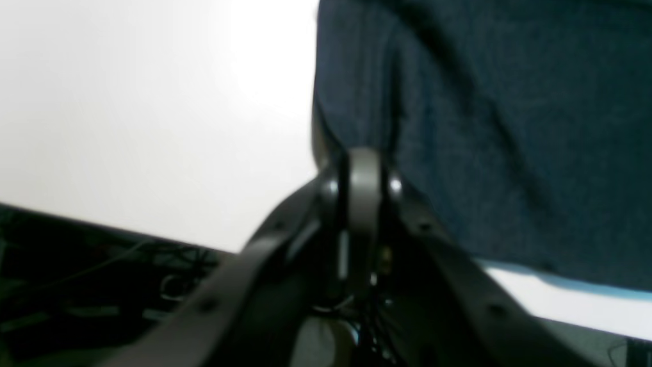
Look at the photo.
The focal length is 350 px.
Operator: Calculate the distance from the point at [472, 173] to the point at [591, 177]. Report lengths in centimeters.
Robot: about 5 cm
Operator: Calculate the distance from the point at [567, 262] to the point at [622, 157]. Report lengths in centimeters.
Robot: about 5 cm
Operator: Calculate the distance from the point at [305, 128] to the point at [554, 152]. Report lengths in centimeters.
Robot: about 11 cm
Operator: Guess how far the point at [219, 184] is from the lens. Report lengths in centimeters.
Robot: about 12 cm
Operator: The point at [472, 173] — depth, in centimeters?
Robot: about 14 cm
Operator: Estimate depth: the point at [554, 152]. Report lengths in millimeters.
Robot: about 141 mm
